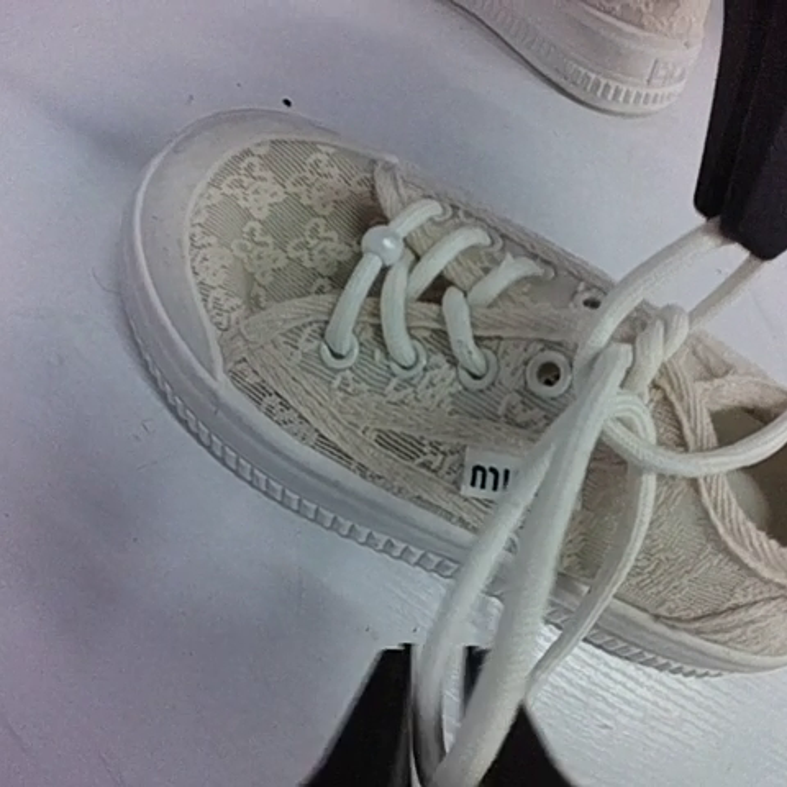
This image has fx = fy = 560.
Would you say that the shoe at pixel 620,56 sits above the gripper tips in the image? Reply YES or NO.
YES.
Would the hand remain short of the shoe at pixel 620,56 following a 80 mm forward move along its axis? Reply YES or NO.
YES
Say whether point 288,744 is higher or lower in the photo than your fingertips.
Point 288,744 is lower in the photo.
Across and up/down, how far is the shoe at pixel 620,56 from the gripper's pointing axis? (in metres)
Shift 0.075 m to the right and 0.126 m up.
